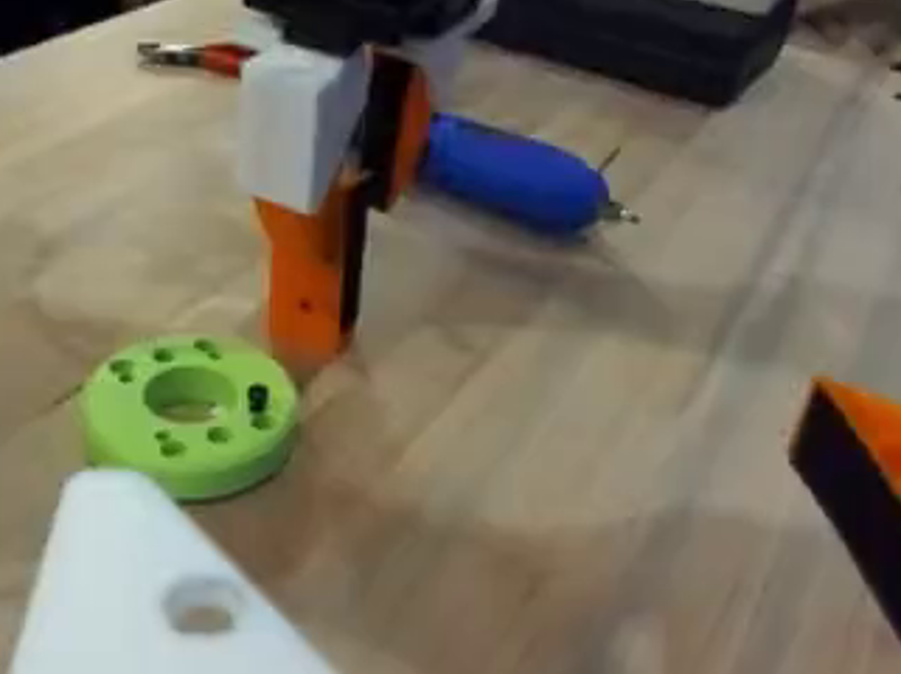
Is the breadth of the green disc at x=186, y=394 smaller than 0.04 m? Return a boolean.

false

